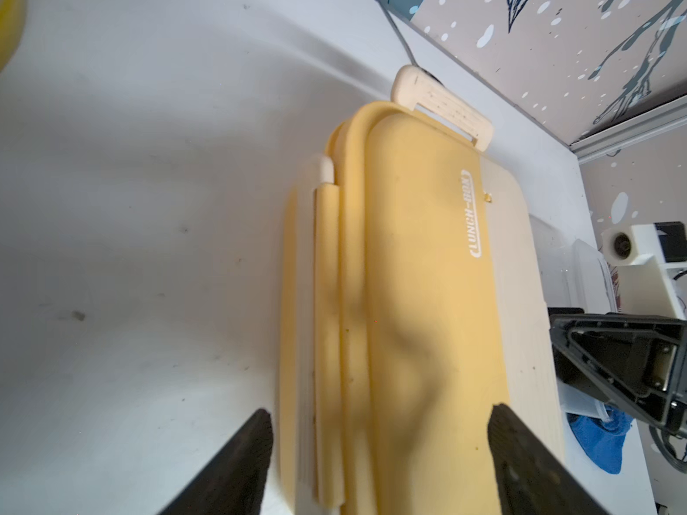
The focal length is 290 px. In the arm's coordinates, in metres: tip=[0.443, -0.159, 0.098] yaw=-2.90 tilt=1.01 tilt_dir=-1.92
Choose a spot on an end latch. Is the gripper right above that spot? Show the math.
End latch: at (442, 107)
Spot straight below the gripper: (379, 418)
Gap right in the image ≈ 0.046 m
Gap up in the image ≈ 0.142 m
Image right, in the arm's axes = (cos(yaw), sin(yaw)) = (cos(-2.90), sin(-2.90)) = (-0.971, -0.239)
Image up, in the arm's axes = (-sin(yaw), cos(yaw)) = (0.239, -0.971)
Move = gap right × image right + gap up × image up = 0.046 × (-0.971, -0.239) + 0.142 × (0.239, -0.971) = (-0.011, -0.149) m
Target = tip + move = (0.443, -0.159) + (-0.011, -0.149) = (0.432, -0.308) m
Length of the move = √((-0.011)² + (-0.149)²) = 0.149 m
Lined up (within 0.02 m)? 0.149 ≥ 0.02, so no
